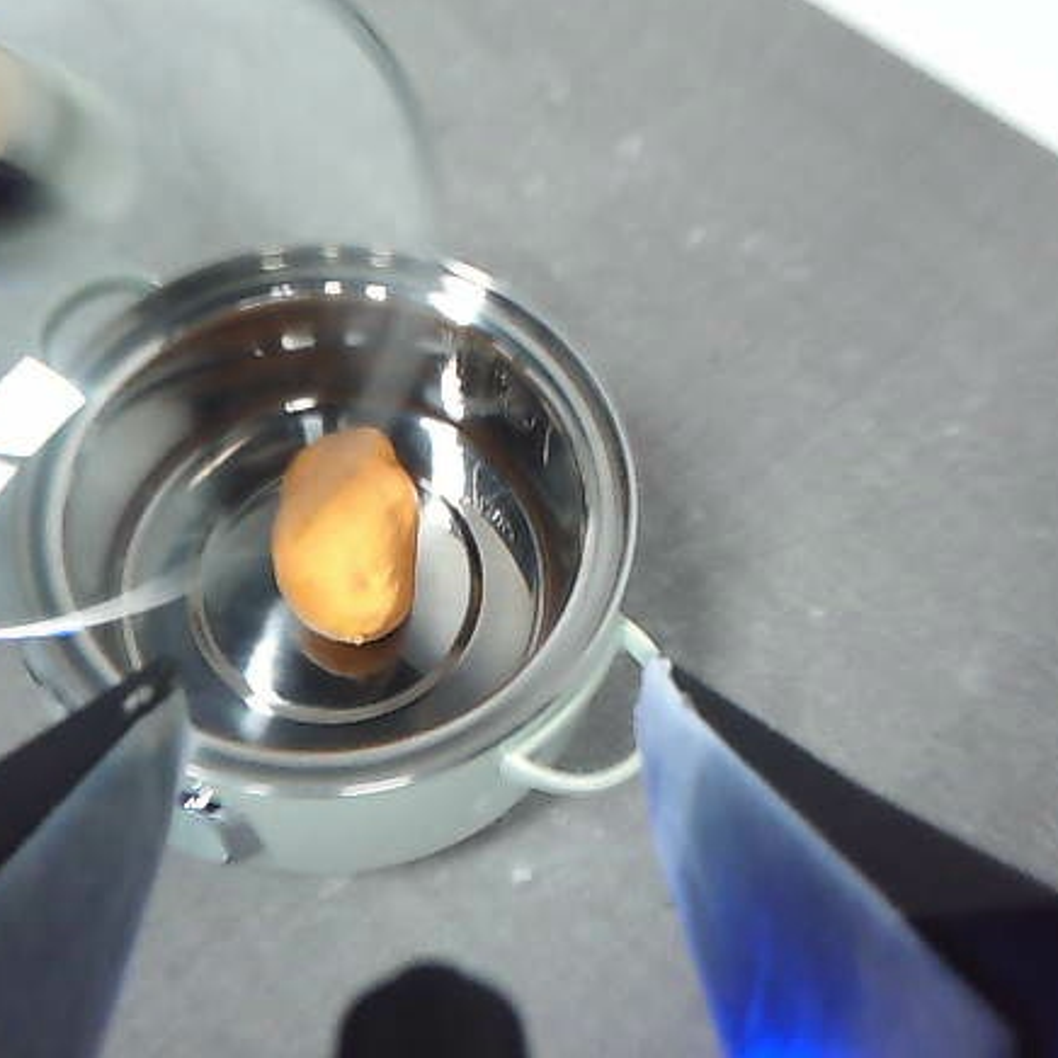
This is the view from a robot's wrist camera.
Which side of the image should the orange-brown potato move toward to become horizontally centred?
right
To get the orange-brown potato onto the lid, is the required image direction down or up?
up
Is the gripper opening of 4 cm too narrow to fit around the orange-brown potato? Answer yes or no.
Yes
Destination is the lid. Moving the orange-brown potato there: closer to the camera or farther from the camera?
farther
